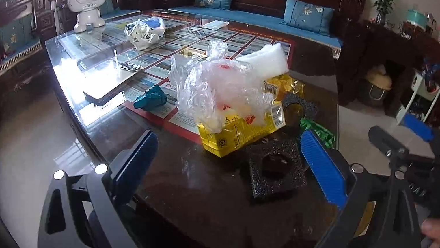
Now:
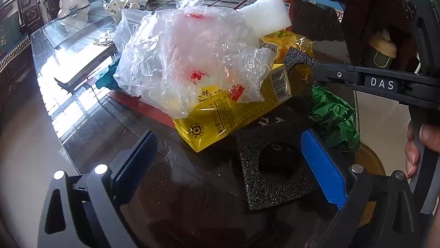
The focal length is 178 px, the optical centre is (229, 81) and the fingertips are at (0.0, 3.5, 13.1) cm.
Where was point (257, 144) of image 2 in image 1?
[260, 153]
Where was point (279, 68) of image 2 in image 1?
[277, 104]
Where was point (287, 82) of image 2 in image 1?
[282, 115]
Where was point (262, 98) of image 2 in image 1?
[265, 124]
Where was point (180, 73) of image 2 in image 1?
[217, 106]
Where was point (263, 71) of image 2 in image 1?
[267, 107]
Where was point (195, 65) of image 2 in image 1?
[225, 101]
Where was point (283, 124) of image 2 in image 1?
[278, 142]
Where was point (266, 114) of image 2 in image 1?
[266, 136]
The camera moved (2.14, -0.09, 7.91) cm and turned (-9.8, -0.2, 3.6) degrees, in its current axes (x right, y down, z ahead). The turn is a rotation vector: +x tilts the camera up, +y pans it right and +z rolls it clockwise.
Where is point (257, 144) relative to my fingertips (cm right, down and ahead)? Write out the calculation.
Match in image 1: (260, 153)
Lens distortion: too large to triangulate
Estimated depth ≈ 13.8 cm
Right of the camera ≈ 2.3 cm
Down from the camera ≈ 5.1 cm
Offset = (right, down, depth) - fingertips = (2.3, 5.1, 13.8) - (0.0, 3.5, 13.1) = (2.3, 1.6, 0.7) cm
Between the fingers? maybe
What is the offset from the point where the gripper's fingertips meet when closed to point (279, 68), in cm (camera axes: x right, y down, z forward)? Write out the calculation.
Match in image 1: (277, 104)
Lens distortion: small
Corrected for the turn = (277, 104) rotated by (9.8, 0.2, -3.6) degrees = (278, 70)
Parallax in y = 70 - 68 = 2 px, too small to triangulate
Estimated depth ≈ 17.9 cm
Right of the camera ≈ 5.2 cm
Down from the camera ≈ -1.3 cm
Offset = (right, down, depth) - fingertips = (5.2, -1.3, 17.9) - (0.0, 3.5, 13.1) = (5.2, -4.8, 4.8) cm
Between the fingers? no
